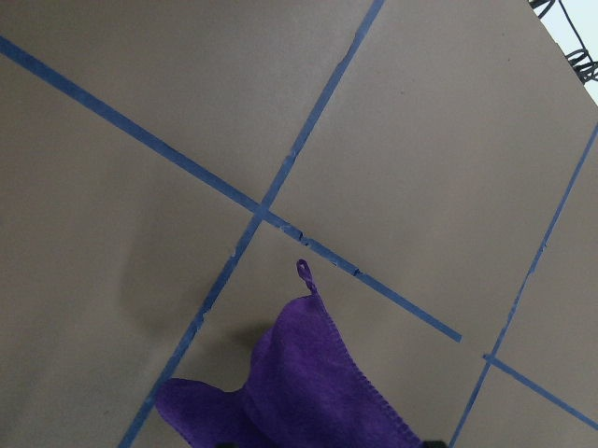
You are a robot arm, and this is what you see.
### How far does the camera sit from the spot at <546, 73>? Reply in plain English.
The distance between the lens and the spot at <546, 73> is 563 mm.

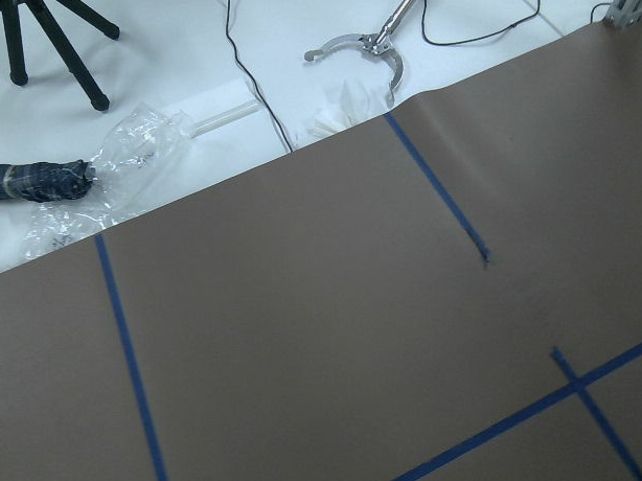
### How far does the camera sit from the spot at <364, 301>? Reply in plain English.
The distance between the lens and the spot at <364, 301> is 534 mm.

